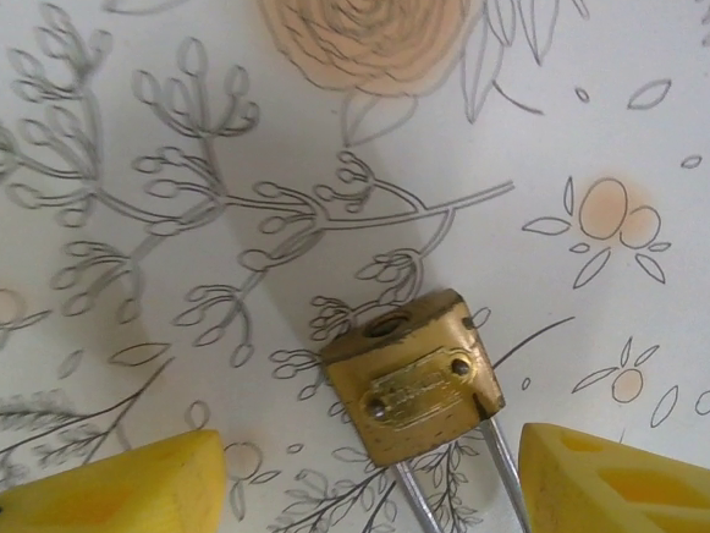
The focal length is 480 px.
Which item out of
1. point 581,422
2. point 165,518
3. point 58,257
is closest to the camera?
point 165,518

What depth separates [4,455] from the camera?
9.4 cm

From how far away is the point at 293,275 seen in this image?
0.095 meters

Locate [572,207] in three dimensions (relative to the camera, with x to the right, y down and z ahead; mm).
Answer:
(46, -12, 99)

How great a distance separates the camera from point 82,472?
2.91 inches

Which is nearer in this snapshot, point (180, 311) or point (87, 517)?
point (87, 517)

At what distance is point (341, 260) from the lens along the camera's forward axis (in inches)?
3.75

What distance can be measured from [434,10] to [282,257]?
0.178ft

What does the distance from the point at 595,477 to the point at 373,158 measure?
0.065m

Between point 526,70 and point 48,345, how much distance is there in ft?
0.350

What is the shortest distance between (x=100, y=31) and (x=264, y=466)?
0.293 feet

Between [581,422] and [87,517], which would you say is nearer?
[87,517]

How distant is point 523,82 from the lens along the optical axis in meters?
0.093

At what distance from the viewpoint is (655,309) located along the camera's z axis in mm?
107

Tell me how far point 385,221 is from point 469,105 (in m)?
0.028

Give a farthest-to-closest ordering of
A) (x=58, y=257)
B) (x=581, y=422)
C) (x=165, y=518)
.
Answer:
1. (x=581, y=422)
2. (x=58, y=257)
3. (x=165, y=518)

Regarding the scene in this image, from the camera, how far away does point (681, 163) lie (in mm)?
100

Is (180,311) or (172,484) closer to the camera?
(172,484)

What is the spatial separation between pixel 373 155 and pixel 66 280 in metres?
0.063

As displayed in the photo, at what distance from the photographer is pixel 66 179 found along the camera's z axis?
86mm

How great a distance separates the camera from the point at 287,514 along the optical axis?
0.105 m

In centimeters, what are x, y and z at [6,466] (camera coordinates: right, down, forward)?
(-7.0, 4.0, 9.5)

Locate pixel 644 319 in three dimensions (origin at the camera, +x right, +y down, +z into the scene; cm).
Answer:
(6.6, 1.2, 10.7)
